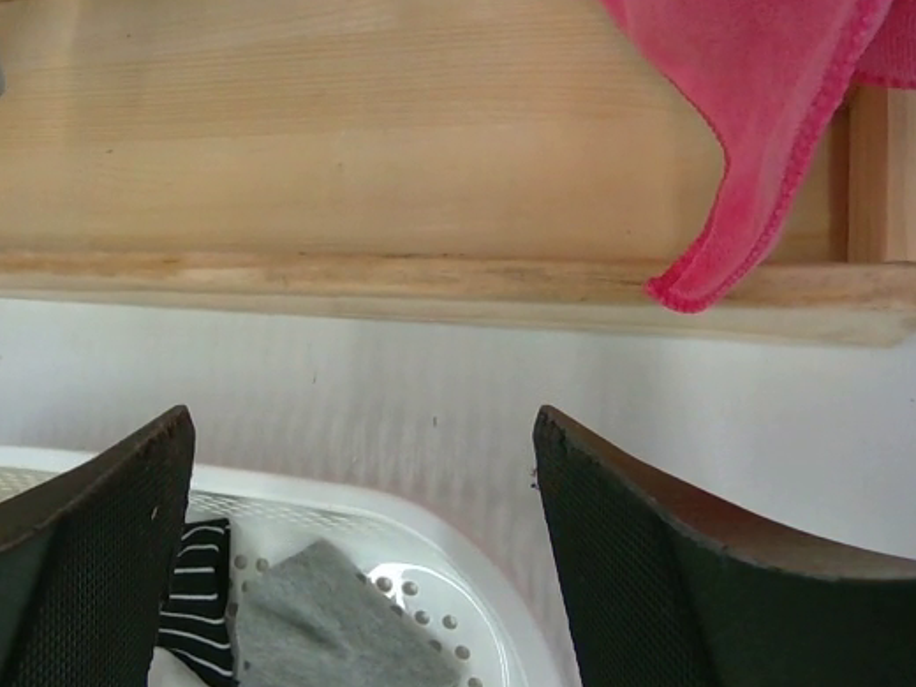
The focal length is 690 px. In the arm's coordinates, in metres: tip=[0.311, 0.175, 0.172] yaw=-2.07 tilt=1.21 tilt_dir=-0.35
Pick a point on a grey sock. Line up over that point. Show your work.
Grey sock: pixel (344, 673)
Where the gripper would land: (505, 484)
Offset right in the image ≈ -0.067 m
Offset up in the image ≈ -0.073 m
Image right, in the arm's axes = (cos(yaw), sin(yaw)) = (cos(-2.07), sin(-2.07)) = (-0.479, -0.878)
Image up, in the arm's axes = (-sin(yaw), cos(yaw)) = (0.878, -0.479)
Move = offset right · image right + offset up · image up = -0.067 · (-0.479, -0.878) + (-0.073) · (0.878, -0.479) = (-0.032, 0.094) m
Goal = tip + move = (0.311, 0.175) + (-0.032, 0.094) = (0.279, 0.269) m
Length of the move = √((-0.032)² + 0.094²) = 0.099 m
Lined up already (within 0.02 m)? 0.099 ≥ 0.02, so no
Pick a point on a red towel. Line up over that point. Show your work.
Red towel: pixel (767, 7)
Where the gripper would land: (505, 484)
Offset right in the image ≈ 0.100 m
Offset up in the image ≈ 0.103 m
Image right, in the arm's axes = (cos(yaw), sin(yaw)) = (cos(-2.07), sin(-2.07)) = (-0.479, -0.878)
Image up, in the arm's axes = (-sin(yaw), cos(yaw)) = (0.878, -0.479)
Move = offset right · image right + offset up · image up = 0.100 · (-0.479, -0.878) + 0.103 · (0.878, -0.479) = (0.043, -0.137) m
Goal = tip + move = (0.311, 0.175) + (0.043, -0.137) = (0.354, 0.038) m
Length of the move = √(0.043² + (-0.137)²) = 0.144 m
Lined up already (within 0.02 m)? 0.144 ≥ 0.02, so no
